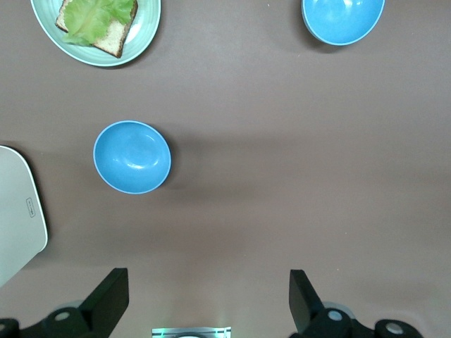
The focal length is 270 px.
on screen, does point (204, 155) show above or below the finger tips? Above.
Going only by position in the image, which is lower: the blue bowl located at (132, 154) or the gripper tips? The gripper tips.
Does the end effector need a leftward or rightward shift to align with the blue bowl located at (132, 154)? Left.
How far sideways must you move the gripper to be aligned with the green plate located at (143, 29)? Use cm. 13.5 centimeters to the left.
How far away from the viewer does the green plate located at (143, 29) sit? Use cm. 46.5 centimeters.
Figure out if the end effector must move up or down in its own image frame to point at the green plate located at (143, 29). Up.
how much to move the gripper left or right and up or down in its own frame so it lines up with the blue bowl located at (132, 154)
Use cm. 17.4 centimeters to the left, 6.4 centimeters up.
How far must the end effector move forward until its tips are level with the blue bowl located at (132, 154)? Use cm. 36.8 centimeters.
